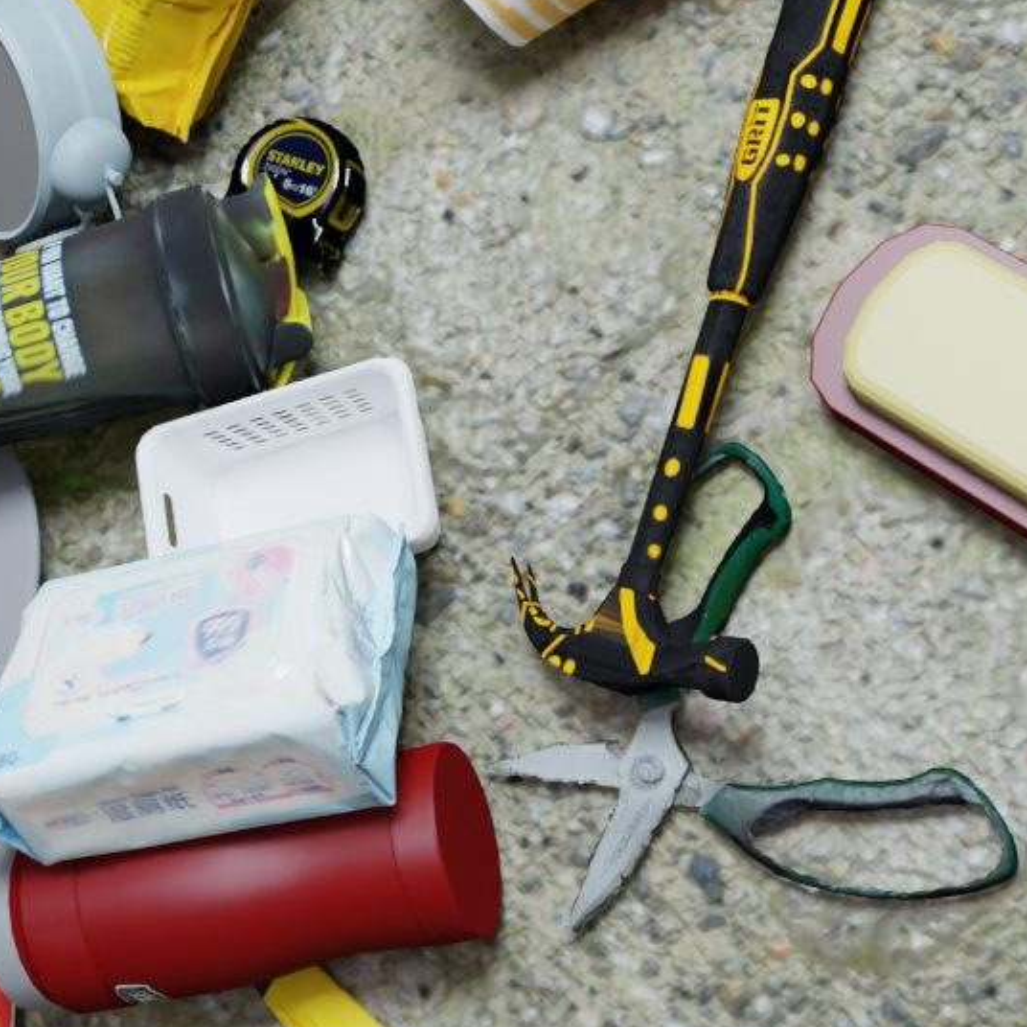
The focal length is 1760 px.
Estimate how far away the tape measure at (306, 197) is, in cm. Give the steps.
Edges: (252, 135), (354, 232)
Actual size ≈ 6.4 cm
Apparent size = √((354 − 252)² + (232 − 135)²) = 141 px
Depth = focal length × actual size / apparent size = 1760 × 6.4 / 141 = 79.9 cm
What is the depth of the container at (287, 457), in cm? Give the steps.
Edges: (135, 459), (430, 459)
Actual size ≈ 12.6 cm
Apparent size = 430 − 135 = 295 px
Depth = focal length × actual size / apparent size = 1760 × 12.6 / 295 = 75.2 cm
